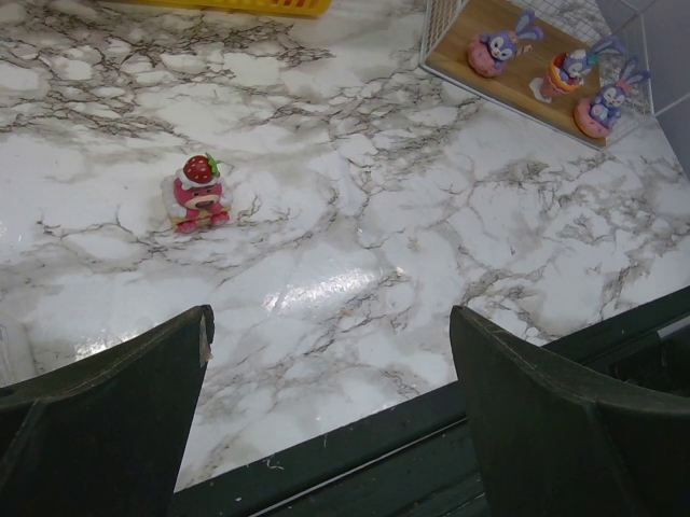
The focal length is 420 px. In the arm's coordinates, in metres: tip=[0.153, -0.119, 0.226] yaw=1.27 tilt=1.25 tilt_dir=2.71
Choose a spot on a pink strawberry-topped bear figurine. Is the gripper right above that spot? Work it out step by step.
Pink strawberry-topped bear figurine: pixel (197, 198)
Spot straight below the gripper: (243, 374)
Error right in the picture ≈ -0.052 m
Error up in the picture ≈ 0.125 m
Picture right, in the arm's axes = (cos(yaw), sin(yaw)) = (cos(1.27), sin(1.27)) = (0.296, 0.955)
Picture up, in the arm's axes = (-sin(yaw), cos(yaw)) = (-0.955, 0.296)
Move = error right × picture right + error up × picture up = -0.052 × (0.296, 0.955) + 0.125 × (-0.955, 0.296) = (-0.135, -0.013) m
Target = tip + move = (0.153, -0.119) + (-0.135, -0.013) = (0.018, -0.132) m
Distance to move = √((-0.135)² + (-0.013)²) = 0.136 m
Lined up (within 0.02 m)? 0.136 ≥ 0.02, so no
